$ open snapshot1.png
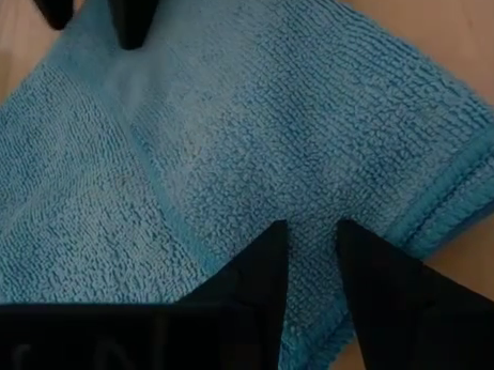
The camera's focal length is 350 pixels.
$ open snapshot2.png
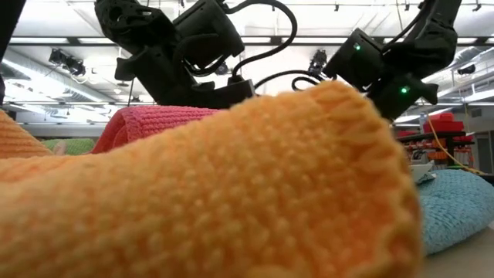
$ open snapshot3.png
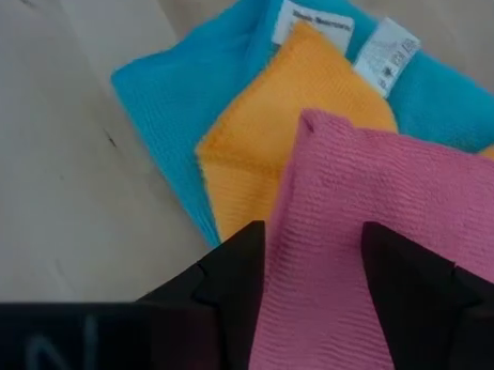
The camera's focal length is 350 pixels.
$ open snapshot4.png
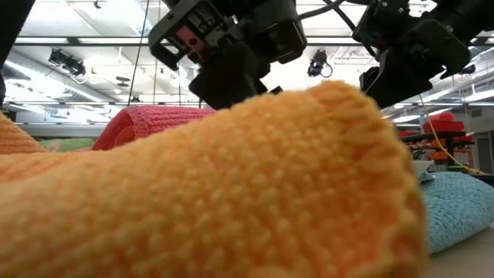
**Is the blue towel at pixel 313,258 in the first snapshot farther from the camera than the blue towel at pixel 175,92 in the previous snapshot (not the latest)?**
No.

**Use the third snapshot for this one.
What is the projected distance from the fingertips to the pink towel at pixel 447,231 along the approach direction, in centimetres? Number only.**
0.6

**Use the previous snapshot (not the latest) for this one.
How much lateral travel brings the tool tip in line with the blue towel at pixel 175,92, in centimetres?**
5.8 left

